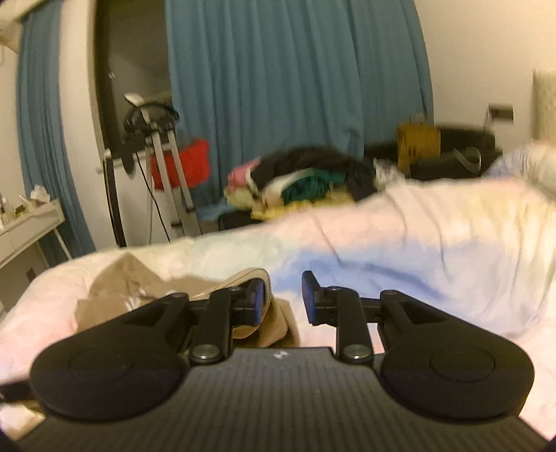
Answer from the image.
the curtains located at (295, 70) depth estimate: 1.4 meters
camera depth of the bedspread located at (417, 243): 0.4 meters
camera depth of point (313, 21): 1.3 meters
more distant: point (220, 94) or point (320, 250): Point (220, 94)
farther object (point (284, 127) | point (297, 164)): Point (284, 127)
